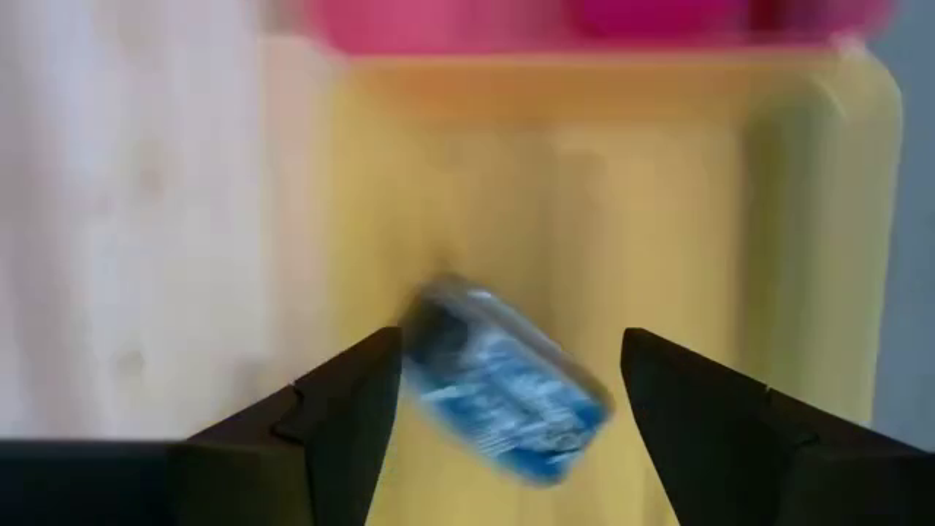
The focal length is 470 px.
what in-plane offset gets the end effector aligned with the lid at (368, 27) in the wrist cam view
[cm] Answer in JSON. Use signs: + is right and up.
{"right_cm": -5.6, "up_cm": 8.2}
What's the range from the camera to the lid at (368, 27), in cm? Answer in JSON.
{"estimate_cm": 20.8}
